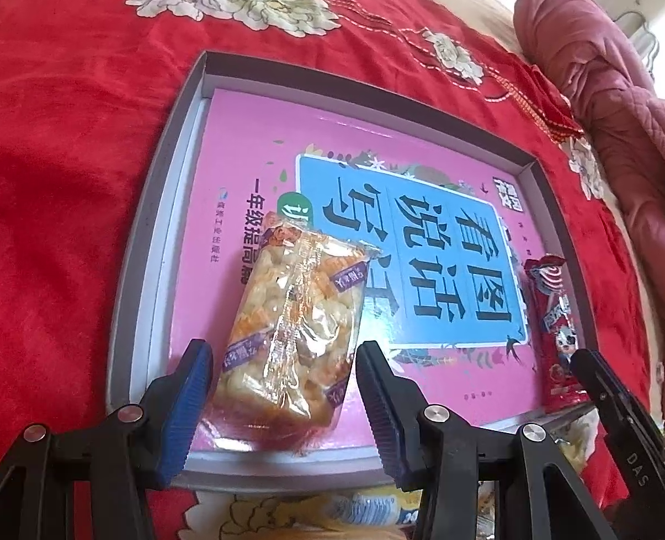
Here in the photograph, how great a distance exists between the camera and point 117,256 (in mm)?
127

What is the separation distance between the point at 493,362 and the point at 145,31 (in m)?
0.340

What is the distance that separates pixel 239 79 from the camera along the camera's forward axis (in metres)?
0.188

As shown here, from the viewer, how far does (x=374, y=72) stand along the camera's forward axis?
258 millimetres

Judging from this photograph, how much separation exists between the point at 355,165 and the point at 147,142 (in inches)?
4.91

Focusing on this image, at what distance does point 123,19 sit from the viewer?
184mm

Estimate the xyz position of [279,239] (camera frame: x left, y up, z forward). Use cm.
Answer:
(2.1, 1.2, 13.3)

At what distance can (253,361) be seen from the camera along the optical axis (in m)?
0.110

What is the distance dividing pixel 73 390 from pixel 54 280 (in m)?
0.050

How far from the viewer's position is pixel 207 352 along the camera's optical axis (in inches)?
4.23

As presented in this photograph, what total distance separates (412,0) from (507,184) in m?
0.357

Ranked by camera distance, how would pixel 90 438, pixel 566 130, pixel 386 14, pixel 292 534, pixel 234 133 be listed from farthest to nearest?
1. pixel 566 130
2. pixel 386 14
3. pixel 234 133
4. pixel 292 534
5. pixel 90 438

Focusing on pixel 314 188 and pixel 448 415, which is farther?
pixel 314 188

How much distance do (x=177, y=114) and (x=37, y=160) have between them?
78 mm

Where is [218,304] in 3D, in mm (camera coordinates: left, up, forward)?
(49, -15, 140)

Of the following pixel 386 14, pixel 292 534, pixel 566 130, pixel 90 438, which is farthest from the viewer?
pixel 566 130

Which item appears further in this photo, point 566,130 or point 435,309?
point 566,130

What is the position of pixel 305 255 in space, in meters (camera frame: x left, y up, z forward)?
(0.011, 0.006, 0.133)

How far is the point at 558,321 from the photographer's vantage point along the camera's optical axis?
0.202m

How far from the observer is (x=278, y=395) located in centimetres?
10.8

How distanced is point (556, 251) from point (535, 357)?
0.102 meters

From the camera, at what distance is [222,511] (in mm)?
105

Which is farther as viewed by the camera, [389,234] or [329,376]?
[389,234]
